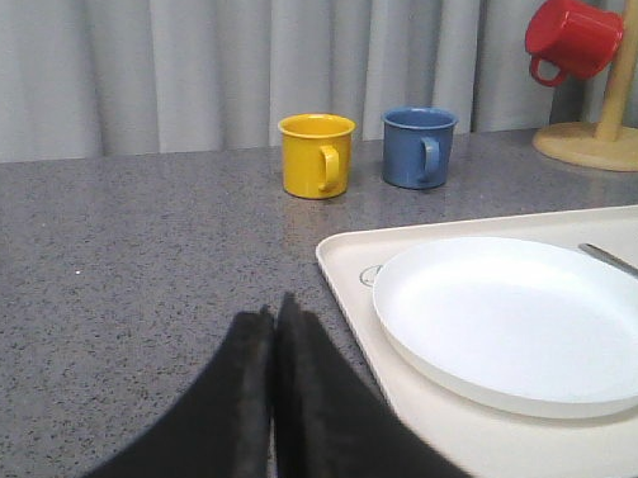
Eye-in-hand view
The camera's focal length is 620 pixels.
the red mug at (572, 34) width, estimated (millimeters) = 97
